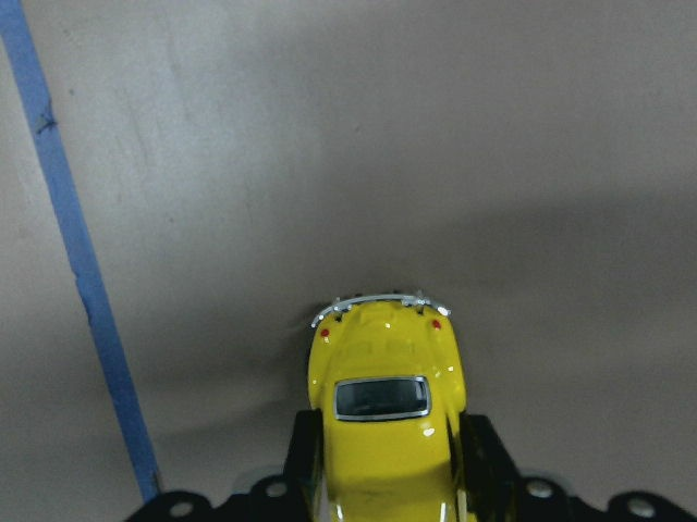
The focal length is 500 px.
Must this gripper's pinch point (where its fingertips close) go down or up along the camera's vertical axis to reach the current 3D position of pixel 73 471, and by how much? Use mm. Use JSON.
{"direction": "down", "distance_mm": 23}

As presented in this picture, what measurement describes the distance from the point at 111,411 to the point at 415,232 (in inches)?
5.07

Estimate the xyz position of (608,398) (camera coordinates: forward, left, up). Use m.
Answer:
(0.159, -0.081, -0.043)

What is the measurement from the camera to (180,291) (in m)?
0.172

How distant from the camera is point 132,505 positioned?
0.633 ft

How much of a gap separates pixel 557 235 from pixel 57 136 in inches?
6.43

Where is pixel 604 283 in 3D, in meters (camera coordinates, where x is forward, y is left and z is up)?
(0.152, -0.076, -0.006)

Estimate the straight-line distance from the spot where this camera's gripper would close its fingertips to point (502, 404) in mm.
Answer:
39

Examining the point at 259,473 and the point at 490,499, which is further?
the point at 259,473

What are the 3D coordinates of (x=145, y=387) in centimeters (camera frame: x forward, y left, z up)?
(18.1, 7.4, -4.5)

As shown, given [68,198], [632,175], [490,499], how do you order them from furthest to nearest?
[68,198]
[632,175]
[490,499]

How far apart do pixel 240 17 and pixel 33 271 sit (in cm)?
11.3

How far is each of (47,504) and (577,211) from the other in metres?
0.223

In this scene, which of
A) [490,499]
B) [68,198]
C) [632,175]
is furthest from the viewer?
[68,198]

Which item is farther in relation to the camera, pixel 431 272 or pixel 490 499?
pixel 431 272

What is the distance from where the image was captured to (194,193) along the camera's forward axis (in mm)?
164

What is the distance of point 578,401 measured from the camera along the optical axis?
0.161 meters

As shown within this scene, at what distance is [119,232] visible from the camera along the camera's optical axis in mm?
171

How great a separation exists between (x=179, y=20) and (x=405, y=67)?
0.232 ft

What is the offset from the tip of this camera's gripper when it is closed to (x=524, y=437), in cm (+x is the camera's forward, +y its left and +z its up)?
(0.5, -4.4, 0.0)

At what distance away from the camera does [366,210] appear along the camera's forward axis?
158 mm

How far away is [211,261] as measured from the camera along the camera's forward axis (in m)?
0.168

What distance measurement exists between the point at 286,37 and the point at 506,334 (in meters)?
0.113

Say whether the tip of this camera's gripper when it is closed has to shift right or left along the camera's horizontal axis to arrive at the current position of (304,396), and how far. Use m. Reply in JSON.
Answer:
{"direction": "left", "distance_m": 0.029}

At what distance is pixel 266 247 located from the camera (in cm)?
16.5

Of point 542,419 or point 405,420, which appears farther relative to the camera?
point 542,419

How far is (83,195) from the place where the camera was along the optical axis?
0.170 meters
